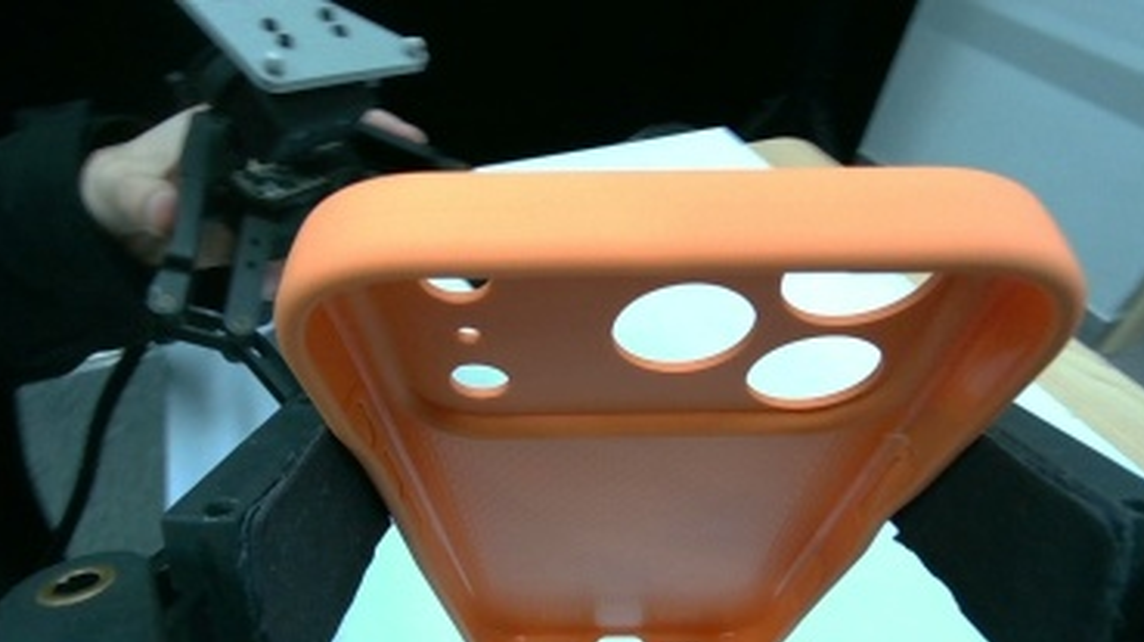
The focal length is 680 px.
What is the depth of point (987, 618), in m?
0.080
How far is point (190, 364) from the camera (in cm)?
40.4
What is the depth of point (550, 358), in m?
0.074
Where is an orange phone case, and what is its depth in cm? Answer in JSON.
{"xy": [640, 503], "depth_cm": 9.9}
